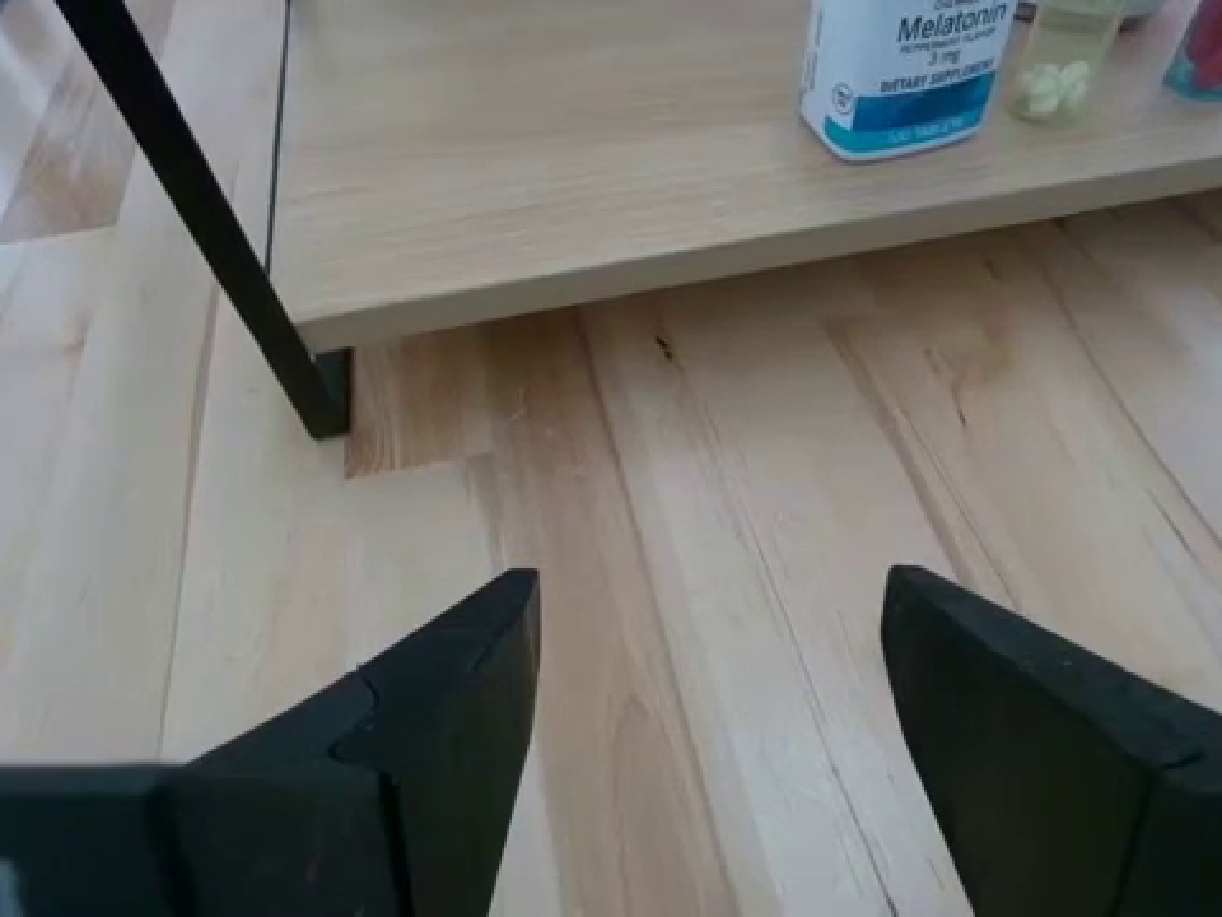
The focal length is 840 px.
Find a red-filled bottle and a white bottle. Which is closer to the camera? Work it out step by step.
Red-filled bottle: at (1202, 52), depth: about 25.6 cm
White bottle: at (902, 54), depth: about 21.7 cm
Comparison: 21.7 < 25.6
Closer to the camera: white bottle
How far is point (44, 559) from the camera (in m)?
0.227
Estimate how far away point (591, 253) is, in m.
0.228
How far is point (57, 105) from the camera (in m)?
0.374
